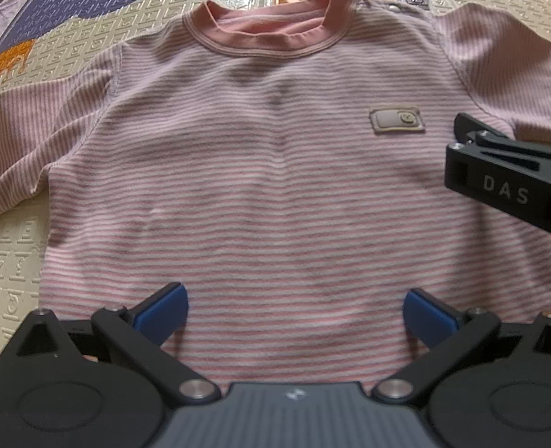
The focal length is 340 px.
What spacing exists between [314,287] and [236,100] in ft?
0.397

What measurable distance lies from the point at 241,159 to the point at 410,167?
3.65 inches

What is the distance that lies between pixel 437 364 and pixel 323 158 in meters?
0.133

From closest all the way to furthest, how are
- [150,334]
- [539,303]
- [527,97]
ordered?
[150,334] < [539,303] < [527,97]

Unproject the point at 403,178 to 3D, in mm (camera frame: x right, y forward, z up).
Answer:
(68, 171, 24)

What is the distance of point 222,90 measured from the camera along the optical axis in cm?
20.0

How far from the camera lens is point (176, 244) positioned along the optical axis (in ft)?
0.544

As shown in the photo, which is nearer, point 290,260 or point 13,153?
point 290,260

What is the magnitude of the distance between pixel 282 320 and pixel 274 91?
13.6 cm

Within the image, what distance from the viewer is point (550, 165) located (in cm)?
9.6

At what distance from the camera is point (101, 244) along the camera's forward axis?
0.168 m

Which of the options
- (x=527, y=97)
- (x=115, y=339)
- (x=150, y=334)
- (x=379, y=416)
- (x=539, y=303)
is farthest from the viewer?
(x=527, y=97)

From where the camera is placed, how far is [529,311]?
132 millimetres

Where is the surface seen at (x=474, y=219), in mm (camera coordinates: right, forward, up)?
(103, 154, 2)

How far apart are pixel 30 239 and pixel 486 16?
362mm

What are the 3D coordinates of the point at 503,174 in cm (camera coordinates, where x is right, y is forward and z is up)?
(8.5, 10.5, 1.8)

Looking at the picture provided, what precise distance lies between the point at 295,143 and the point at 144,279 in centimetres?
11.0

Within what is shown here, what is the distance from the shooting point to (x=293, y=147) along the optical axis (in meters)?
0.186

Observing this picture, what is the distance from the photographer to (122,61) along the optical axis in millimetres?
218

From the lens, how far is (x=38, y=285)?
0.167 m

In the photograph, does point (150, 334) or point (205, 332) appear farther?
point (205, 332)

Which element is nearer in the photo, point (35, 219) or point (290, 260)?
point (290, 260)

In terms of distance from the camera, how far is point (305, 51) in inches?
8.31
